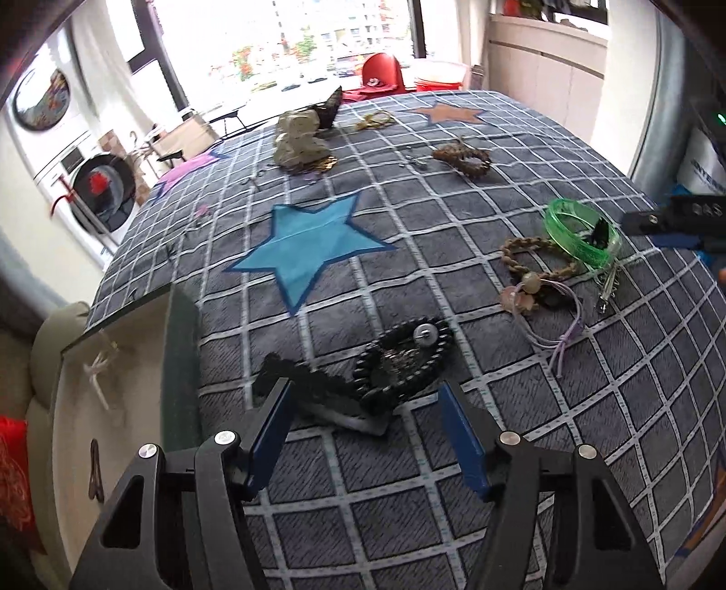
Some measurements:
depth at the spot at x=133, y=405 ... 153mm
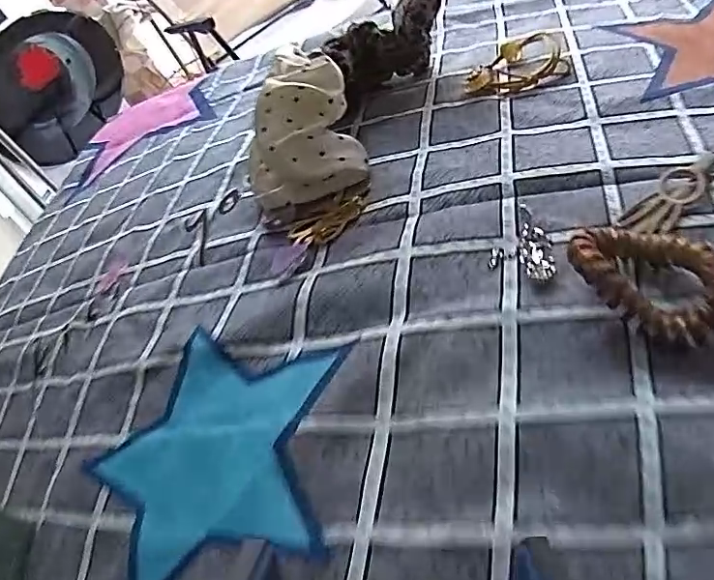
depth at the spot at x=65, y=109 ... 1679mm
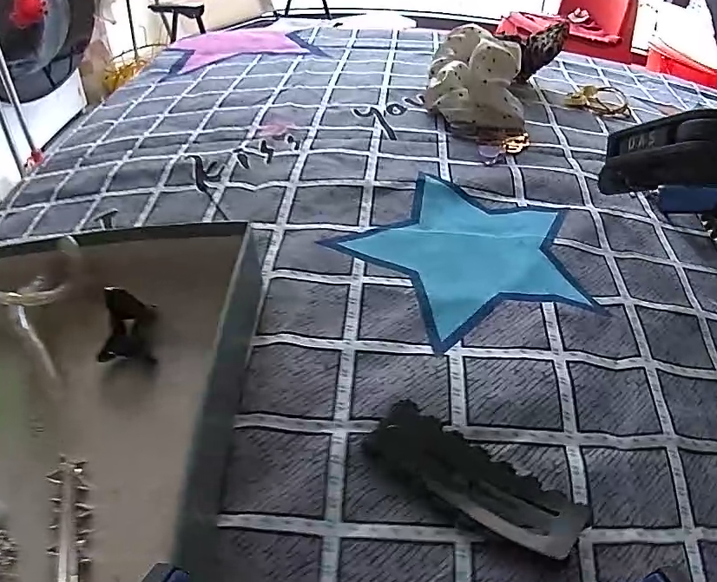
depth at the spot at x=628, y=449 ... 180mm
